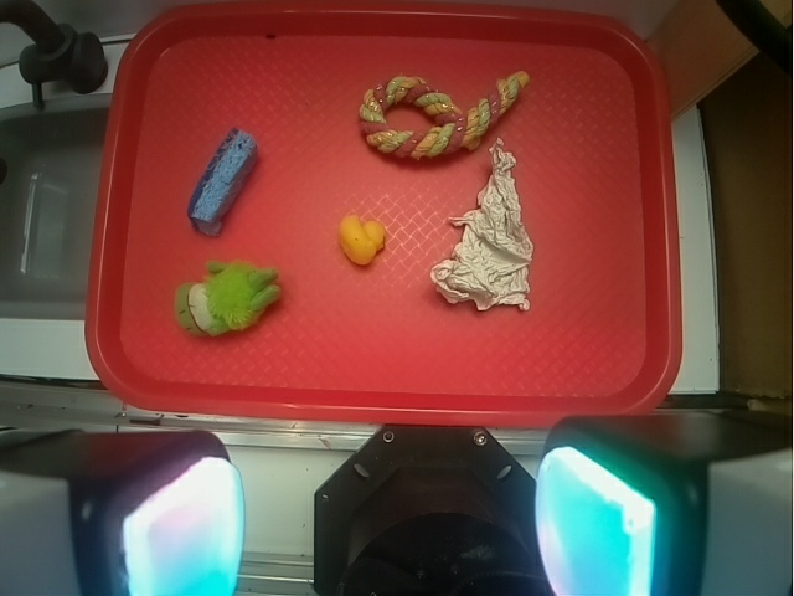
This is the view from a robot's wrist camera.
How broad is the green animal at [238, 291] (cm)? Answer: Looks like 4.3 centimeters.
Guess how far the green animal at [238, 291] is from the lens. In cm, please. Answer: It's 25.6 centimeters away.
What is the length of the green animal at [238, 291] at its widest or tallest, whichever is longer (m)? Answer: About 0.067 meters.
